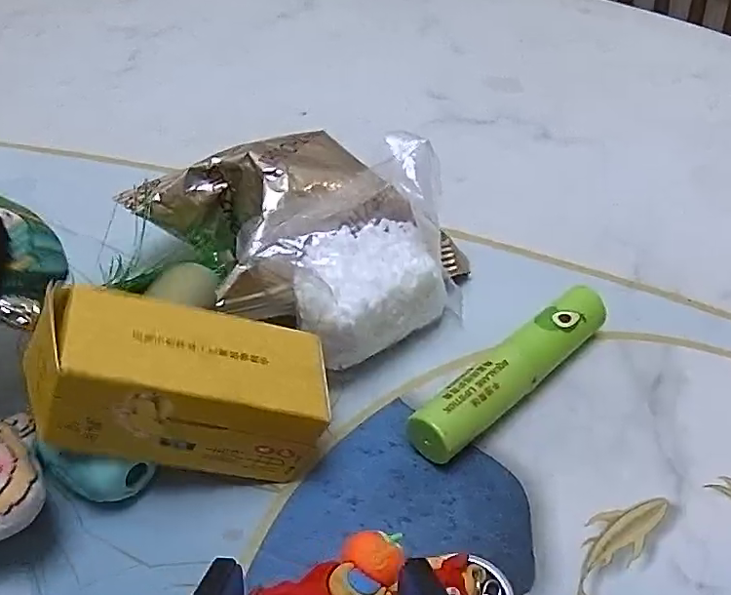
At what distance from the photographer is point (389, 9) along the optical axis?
44.6 centimetres

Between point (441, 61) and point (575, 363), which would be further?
point (441, 61)

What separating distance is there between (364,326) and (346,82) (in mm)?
199

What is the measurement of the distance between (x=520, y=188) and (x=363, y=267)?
0.115m

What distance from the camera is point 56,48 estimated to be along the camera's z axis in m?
0.432

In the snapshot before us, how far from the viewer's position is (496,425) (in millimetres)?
215

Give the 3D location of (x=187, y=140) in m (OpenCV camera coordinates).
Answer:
(-0.083, -0.075, 0.334)

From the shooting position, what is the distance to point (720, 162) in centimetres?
32.7

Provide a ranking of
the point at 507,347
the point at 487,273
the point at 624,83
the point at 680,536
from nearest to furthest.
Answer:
the point at 680,536 < the point at 507,347 < the point at 487,273 < the point at 624,83

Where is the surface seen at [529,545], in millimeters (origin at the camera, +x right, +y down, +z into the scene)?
(45, 66, 186)

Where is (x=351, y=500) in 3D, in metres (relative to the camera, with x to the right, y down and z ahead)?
(-0.004, 0.056, 0.197)

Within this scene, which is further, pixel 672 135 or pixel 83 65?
pixel 83 65

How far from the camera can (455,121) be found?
342 millimetres

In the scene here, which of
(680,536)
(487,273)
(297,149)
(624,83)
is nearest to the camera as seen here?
(680,536)

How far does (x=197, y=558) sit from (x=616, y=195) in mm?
226

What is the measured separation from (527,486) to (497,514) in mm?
13

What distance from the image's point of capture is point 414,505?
0.641 feet

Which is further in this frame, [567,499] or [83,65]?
[83,65]

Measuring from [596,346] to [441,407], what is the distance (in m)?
0.071

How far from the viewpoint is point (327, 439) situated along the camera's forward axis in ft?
0.695

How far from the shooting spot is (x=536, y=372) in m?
0.216

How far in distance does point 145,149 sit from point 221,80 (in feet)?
0.241

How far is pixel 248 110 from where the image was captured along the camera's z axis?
351mm
